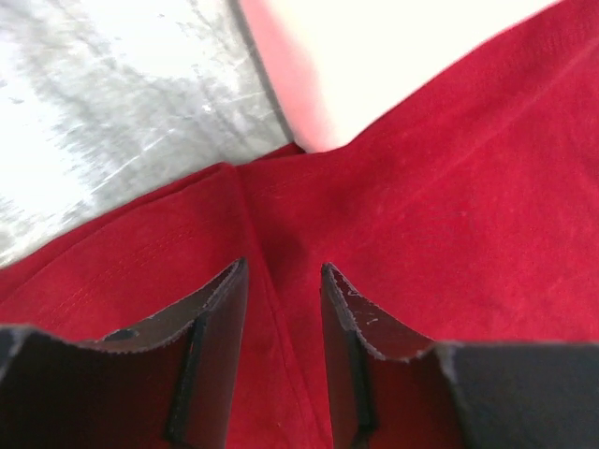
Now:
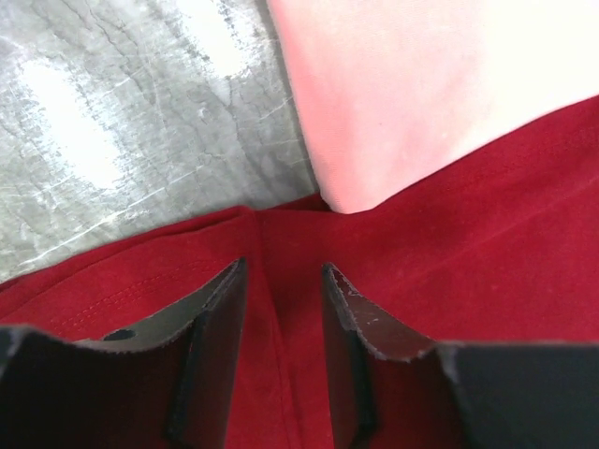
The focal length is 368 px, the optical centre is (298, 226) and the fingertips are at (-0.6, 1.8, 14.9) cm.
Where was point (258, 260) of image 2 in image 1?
[245, 215]
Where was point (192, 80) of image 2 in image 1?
[151, 41]
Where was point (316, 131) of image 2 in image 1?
[281, 78]
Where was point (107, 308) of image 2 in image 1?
[97, 288]
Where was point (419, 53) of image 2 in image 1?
out of view
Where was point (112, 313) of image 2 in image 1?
[104, 293]
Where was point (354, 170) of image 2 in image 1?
[323, 111]
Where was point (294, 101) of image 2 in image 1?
[256, 52]
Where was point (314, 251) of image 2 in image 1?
[297, 200]
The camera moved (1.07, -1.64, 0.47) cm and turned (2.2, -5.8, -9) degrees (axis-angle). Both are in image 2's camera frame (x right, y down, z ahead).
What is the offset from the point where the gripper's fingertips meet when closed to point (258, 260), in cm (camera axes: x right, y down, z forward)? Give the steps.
Match in image 1: (245, 215)
Lens distortion: small
Without the rotation = (245, 215) rotated by (-2.2, 5.8, 9) degrees = (284, 224)
Disparity in y = 224 - 260 = -36 px
Pixels from centre = 224 - 226 = -2 px
Depth = (focal length × move down - pixels from centre × move ahead) / disparity = (368 × (-1.64) - (-2) × 0.47) / (-36) = (-603.52 - (-0.94)) / (-36) = -602.58 / (-36) = 16.7 cm
Right of the camera = (x - centre x) × depth / focal length = (258 - 298) × 16.7 / 368 = -1.8 cm
Down from the camera = (y - centre y) × depth / focal length = (260 - 226) × 16.7 / 368 = 1.5 cm
Offset = (right, down, depth) - fingertips = (-1.8, 1.5, 16.7) - (-0.6, 1.8, 14.9) = (-1.2, -0.3, 1.8) cm
Between the fingers? maybe
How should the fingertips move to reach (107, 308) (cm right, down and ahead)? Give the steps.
Match in image 1: (97, 288)
Lens distortion: small
Without the rotation = (97, 288) rotated by (-2.2, 5.8, 9) degrees = (134, 271)
Disparity in y = 271 - 308 = -37 px
Pixels from centre = 271 - 226 = 45 px
Depth = (focal length × move down - pixels from centre × move ahead) / disparity = (368 × (-1.64) - 45 × 0.47) / (-37) = (-603.52 - 21.15) / (-37) = -624.67 / (-37) = 16.9 cm
Right of the camera = (x - centre x) × depth / focal length = (107 - 298) × 16.9 / 368 = -8.8 cm
Down from the camera = (y - centre y) × depth / focal length = (308 - 226) × 16.9 / 368 = 3.8 cm
Offset = (right, down, depth) - fingertips = (-8.8, 3.8, 16.9) - (-0.6, 1.8, 14.9) = (-8.2, 2.0, 2.0) cm
Between the fingers? no
